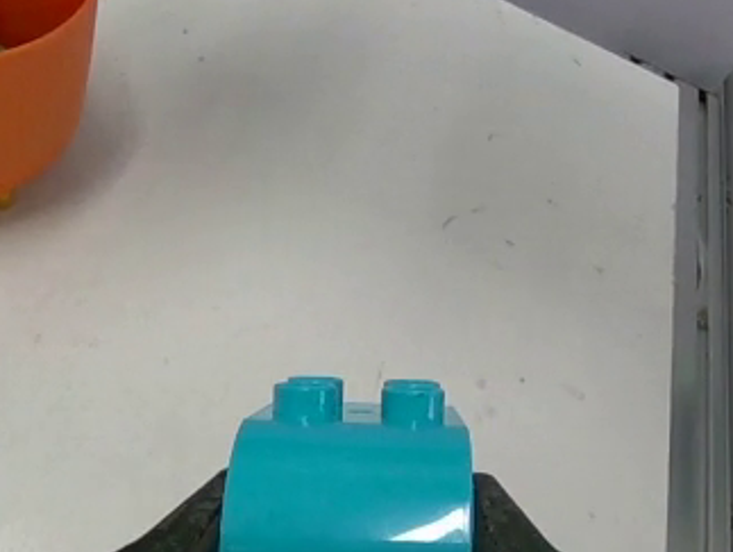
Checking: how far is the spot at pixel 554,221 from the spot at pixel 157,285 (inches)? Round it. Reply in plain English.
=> Straight-line distance, the spot at pixel 554,221 to the spot at pixel 157,285: 9 inches.
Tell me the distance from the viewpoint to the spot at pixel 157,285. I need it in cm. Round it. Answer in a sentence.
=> Along the camera's viewing axis, the spot at pixel 157,285 is 40 centimetres out.
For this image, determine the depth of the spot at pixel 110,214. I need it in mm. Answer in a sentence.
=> The range from the camera to the spot at pixel 110,214 is 419 millimetres.
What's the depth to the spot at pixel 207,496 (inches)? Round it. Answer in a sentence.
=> The spot at pixel 207,496 sits 5 inches from the camera.
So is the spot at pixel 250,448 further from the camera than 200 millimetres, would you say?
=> no
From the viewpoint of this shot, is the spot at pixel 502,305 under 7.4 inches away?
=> no
